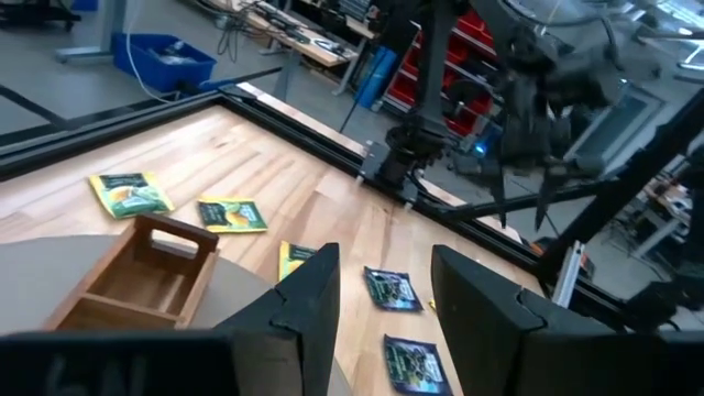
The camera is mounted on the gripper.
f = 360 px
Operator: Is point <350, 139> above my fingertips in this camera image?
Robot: yes
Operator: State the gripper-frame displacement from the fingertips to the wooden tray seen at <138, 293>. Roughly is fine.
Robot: 20 cm to the left / 12 cm down / 16 cm forward
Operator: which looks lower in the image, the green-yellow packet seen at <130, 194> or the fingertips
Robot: the fingertips
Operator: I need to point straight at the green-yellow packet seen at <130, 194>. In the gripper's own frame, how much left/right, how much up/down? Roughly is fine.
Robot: 26 cm to the left / 7 cm down
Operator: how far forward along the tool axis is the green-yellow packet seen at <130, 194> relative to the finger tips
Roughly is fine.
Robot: 27 cm
